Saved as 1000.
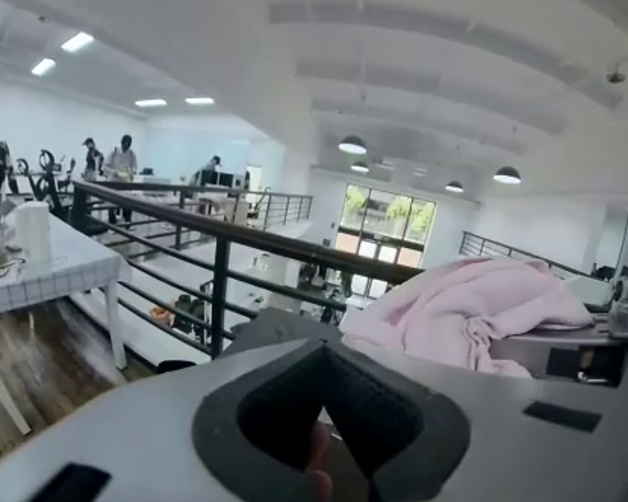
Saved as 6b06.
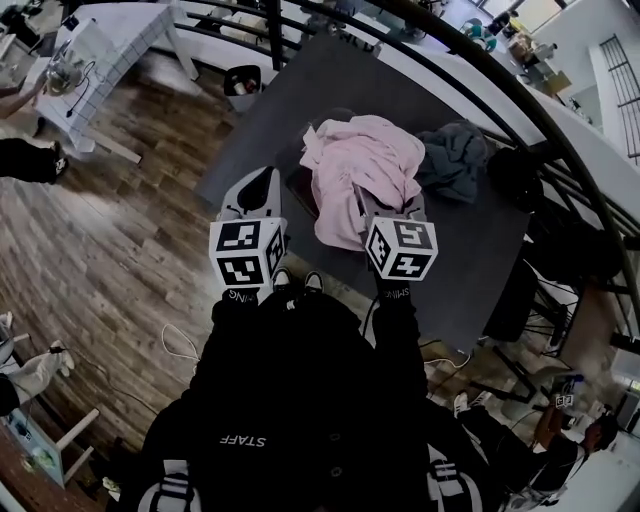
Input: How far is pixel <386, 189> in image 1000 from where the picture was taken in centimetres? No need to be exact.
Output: 620
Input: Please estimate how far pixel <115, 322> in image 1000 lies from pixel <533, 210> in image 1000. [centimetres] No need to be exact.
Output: 693
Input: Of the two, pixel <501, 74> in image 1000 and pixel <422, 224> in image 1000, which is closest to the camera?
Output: pixel <501, 74> in image 1000
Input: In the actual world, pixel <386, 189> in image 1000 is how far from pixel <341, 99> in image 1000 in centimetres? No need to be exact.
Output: 284
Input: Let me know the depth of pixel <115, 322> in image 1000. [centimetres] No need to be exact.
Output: 101
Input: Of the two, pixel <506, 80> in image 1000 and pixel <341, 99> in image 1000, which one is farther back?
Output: pixel <341, 99> in image 1000
